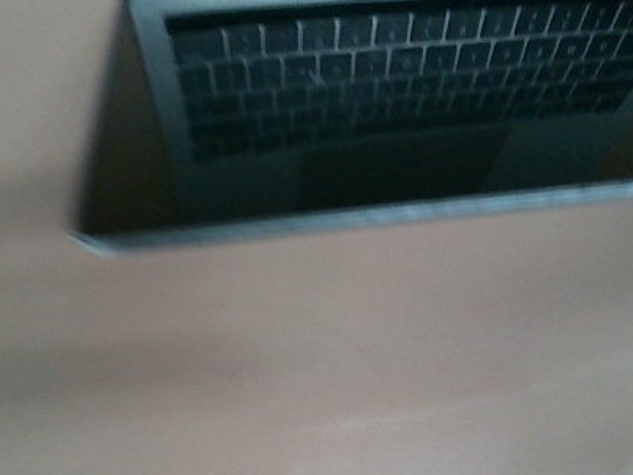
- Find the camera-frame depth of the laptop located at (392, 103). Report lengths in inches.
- About 6.9in.
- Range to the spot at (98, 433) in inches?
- About 14.4in.
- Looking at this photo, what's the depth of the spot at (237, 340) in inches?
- About 14.2in.
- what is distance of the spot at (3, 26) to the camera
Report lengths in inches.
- About 10.8in.
